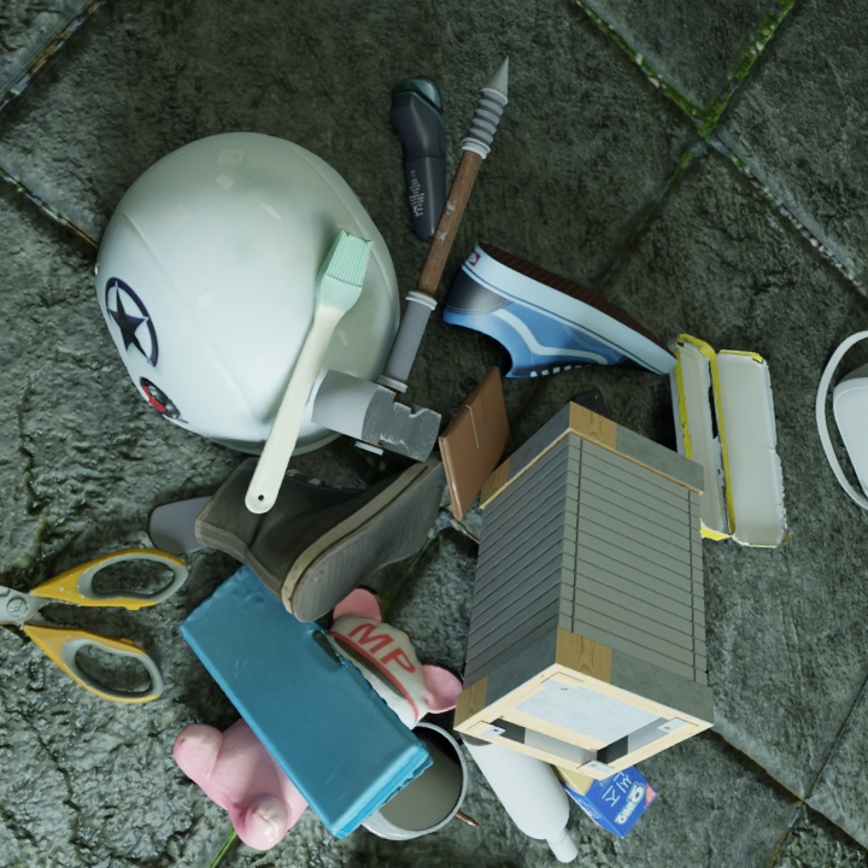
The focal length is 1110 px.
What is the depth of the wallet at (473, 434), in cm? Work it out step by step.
Edge pixels: (497, 367), (461, 521)
Actual size ~ 13.8 cm
Size in the image = sqrt((497 - 461)**2 + (521 - 367)**2) = 158 px
Distance = focal length * actual size / size in the image = 1110 * 13.8 / 158 = 96.9 cm
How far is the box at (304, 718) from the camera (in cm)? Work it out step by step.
Edge pixels: (218, 586), (393, 798)
Actual size ~ 21.1 cm
Size in the image = sqrt((393 - 218)**2 + (798 - 586)**2) = 275 px
Distance = focal length * actual size / size in the image = 1110 * 21.1 / 275 = 85.2 cm
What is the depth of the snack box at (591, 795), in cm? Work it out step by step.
Edge pixels: (472, 759), (656, 794)
Actual size ~ 17.1 cm
Size in the image = sqrt((656 - 472)**2 + (794 - 759)**2) = 187 px
Distance = focal length * actual size / size in the image = 1110 * 17.1 / 187 = 101.5 cm
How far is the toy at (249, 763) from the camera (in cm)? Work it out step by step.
Edge pixels: (241, 841), (449, 670)
Actual size ~ 21.9 cm
Size in the image = sqrt((449 - 241)**2 + (841 - 670)**2) = 269 px
Distance = focal length * actual size / size in the image = 1110 * 21.9 / 269 = 90.4 cm
